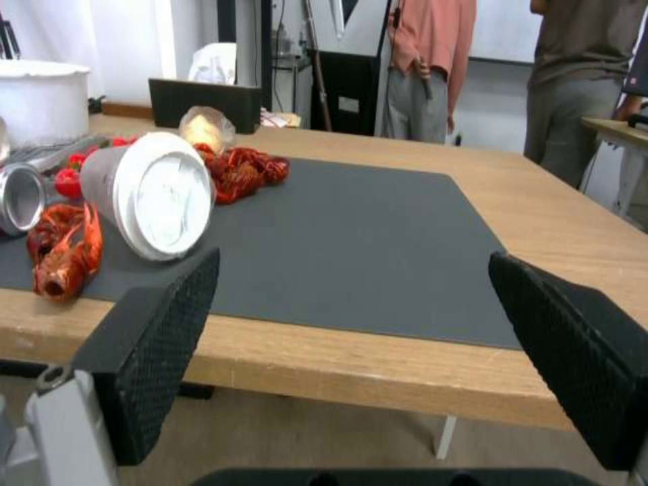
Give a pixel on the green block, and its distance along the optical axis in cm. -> No green block visible.
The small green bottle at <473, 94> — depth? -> No small green bottle in view.
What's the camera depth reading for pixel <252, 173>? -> 42.2 centimetres.
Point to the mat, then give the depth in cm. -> <350, 237>, 35.5 centimetres
